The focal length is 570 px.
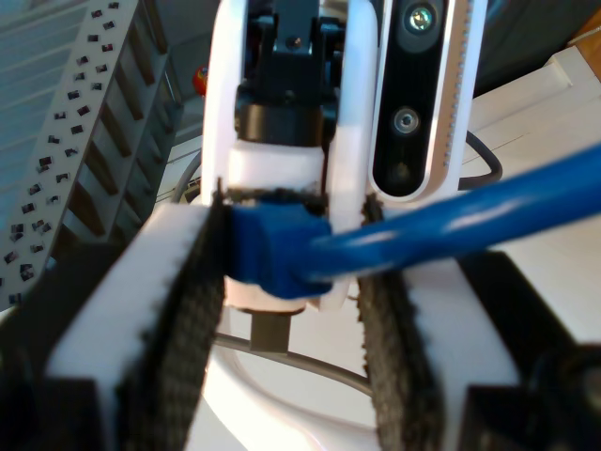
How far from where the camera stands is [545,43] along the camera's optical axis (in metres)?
1.697

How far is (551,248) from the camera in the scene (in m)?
1.646

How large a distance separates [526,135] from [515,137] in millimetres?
40

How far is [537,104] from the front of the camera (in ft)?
6.106

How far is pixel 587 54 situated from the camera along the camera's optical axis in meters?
1.909

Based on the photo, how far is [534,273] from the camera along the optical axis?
1.622 metres

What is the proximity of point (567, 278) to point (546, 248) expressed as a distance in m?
0.101

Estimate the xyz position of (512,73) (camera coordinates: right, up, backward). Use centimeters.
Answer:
(64.2, 47.0, -180.7)

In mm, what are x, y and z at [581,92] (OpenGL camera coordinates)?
(904, 432, -1900)

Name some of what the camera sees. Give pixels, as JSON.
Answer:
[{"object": "moulded blue boot", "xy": [272, 254]}]

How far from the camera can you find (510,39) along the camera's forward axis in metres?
1.491

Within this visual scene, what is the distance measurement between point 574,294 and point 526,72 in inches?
28.97

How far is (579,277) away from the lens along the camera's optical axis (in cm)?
163.4

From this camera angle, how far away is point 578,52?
1929mm
